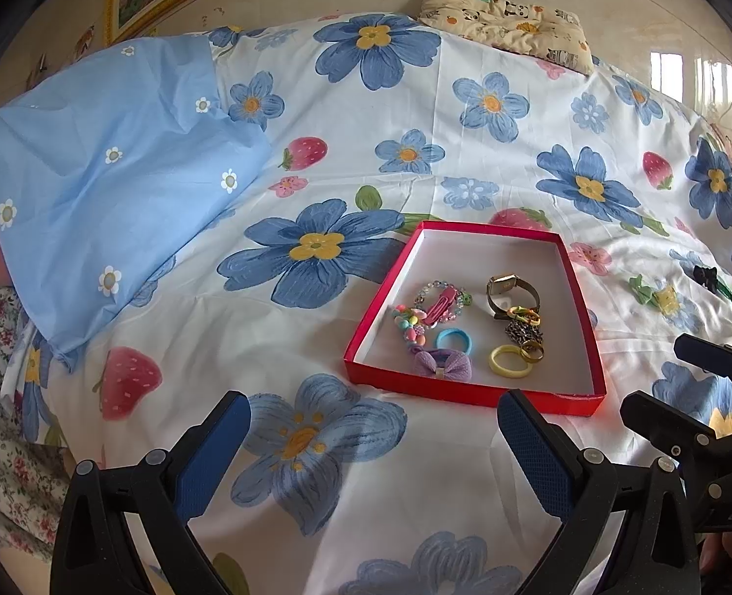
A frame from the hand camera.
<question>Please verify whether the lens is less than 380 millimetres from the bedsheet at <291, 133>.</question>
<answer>No</answer>
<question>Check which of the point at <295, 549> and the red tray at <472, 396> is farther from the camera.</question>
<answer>The red tray at <472, 396></answer>
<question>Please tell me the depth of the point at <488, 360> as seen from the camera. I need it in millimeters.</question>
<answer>Approximately 248 millimetres</answer>
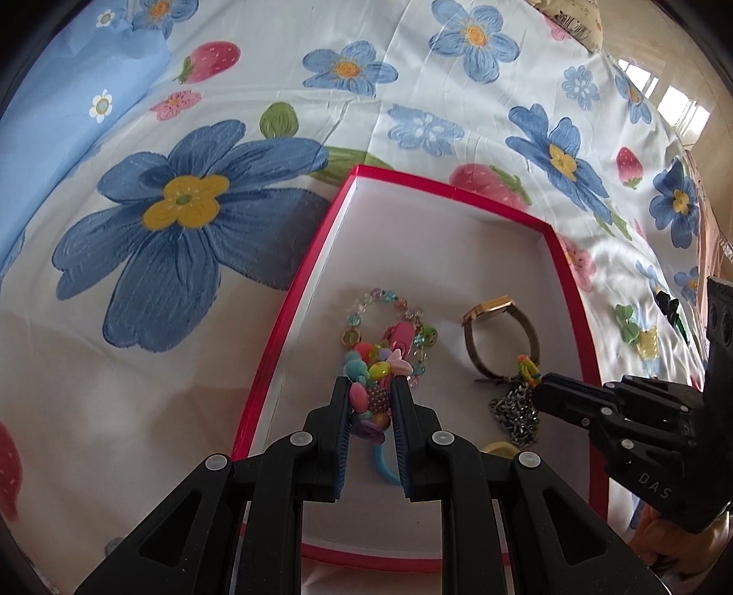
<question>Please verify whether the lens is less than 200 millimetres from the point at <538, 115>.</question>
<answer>No</answer>
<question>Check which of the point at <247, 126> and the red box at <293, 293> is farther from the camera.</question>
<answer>The point at <247, 126></answer>
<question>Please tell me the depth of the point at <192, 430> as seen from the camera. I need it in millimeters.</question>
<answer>Approximately 116 millimetres</answer>
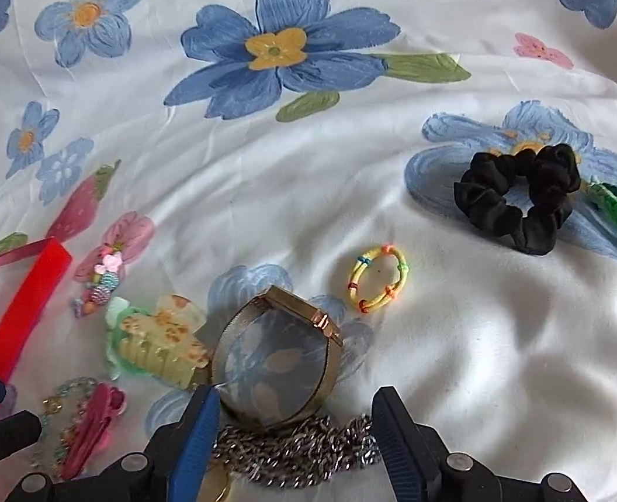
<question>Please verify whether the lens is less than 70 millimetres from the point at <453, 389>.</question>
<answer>No</answer>
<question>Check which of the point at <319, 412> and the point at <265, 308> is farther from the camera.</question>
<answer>The point at <265, 308></answer>
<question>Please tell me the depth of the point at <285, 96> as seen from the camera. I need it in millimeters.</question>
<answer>Approximately 323 millimetres</answer>
